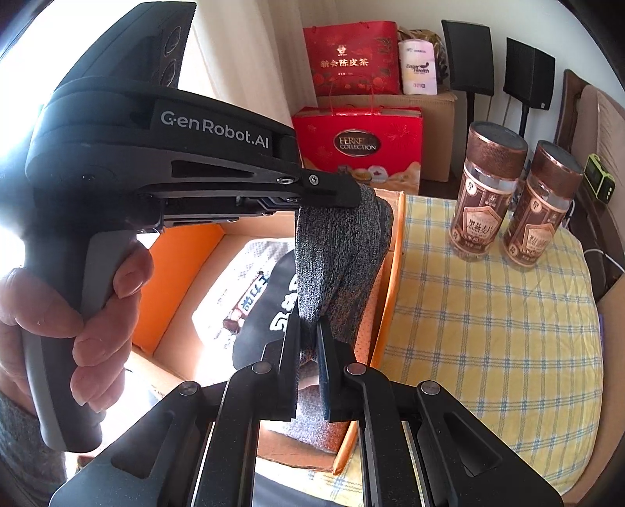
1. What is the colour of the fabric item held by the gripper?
The fabric item held by the gripper is dark grey.
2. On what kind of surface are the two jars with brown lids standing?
A checked cloth
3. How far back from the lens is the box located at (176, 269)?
approx. 31.4 cm
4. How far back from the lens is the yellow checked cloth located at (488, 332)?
approx. 19.7 cm
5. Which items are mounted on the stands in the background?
Two speakers
